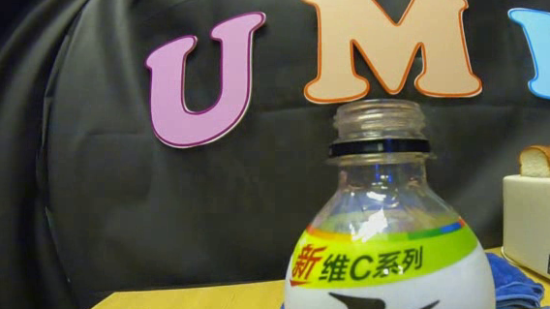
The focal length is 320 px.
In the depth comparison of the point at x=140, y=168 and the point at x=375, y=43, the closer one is the point at x=375, y=43.
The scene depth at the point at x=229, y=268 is 65.7 cm.
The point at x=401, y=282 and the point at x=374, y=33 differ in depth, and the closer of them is the point at x=401, y=282.
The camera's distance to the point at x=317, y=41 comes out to 62.2 cm.
